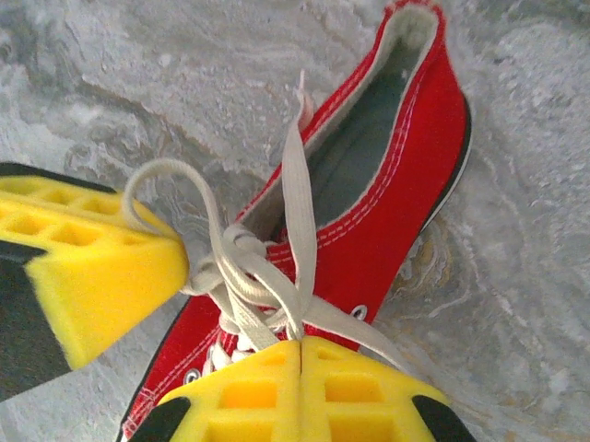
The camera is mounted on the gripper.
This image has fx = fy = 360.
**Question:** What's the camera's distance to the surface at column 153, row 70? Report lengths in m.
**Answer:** The depth is 0.254 metres.

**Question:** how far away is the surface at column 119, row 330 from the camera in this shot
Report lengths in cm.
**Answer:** Around 10.1 centimetres.

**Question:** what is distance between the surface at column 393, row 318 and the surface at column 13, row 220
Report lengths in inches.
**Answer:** 5.6 inches

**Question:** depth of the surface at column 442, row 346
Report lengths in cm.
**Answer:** It's roughly 15.1 centimetres from the lens.

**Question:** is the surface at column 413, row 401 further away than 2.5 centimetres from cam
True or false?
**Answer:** true

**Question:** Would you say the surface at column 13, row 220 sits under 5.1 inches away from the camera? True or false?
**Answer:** true

